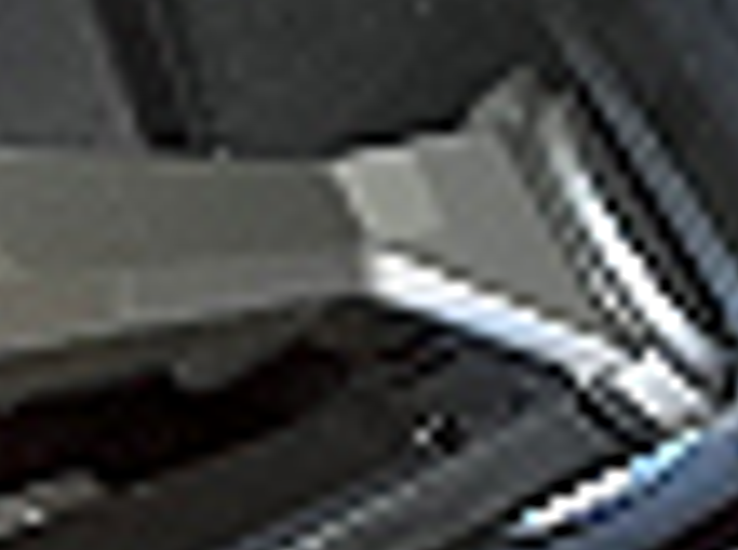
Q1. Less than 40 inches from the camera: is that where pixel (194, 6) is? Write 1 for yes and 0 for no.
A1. 1

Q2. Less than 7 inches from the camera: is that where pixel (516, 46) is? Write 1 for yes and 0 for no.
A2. 0

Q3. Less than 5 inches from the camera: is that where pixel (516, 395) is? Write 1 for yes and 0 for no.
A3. 0

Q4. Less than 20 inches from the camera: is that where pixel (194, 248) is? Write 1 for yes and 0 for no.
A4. 1

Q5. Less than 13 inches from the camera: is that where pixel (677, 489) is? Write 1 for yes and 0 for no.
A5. 0

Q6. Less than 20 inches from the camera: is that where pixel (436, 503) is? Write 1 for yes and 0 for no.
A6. 1

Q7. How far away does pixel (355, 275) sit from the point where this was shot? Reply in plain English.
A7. Looks like 10.4 inches.

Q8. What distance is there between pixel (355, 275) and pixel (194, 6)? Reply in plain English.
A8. 13.3 inches

